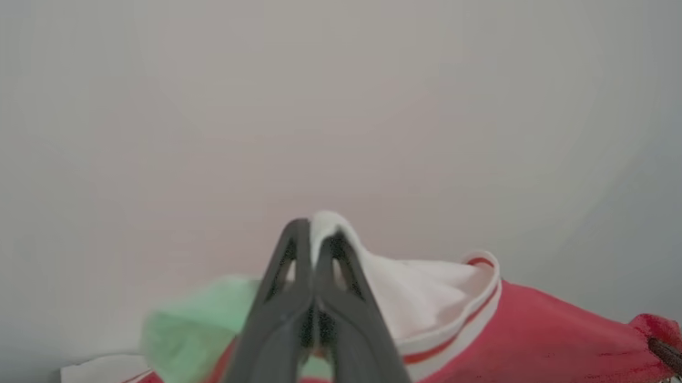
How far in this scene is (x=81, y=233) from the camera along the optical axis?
1.053ft

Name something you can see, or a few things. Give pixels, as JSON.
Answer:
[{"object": "garment", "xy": [542, 352]}]

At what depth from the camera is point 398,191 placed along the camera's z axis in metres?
0.402

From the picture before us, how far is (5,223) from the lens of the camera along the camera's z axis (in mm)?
296

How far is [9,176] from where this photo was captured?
28.5 cm

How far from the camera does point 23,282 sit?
320 millimetres

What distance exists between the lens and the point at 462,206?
43.9 cm

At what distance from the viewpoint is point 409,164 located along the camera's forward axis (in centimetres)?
39.8

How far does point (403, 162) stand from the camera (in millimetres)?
395
